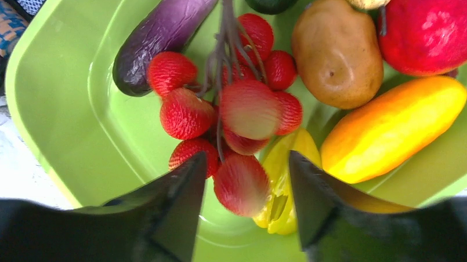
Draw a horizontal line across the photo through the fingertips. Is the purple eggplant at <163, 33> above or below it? above
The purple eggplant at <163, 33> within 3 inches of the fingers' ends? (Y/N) N
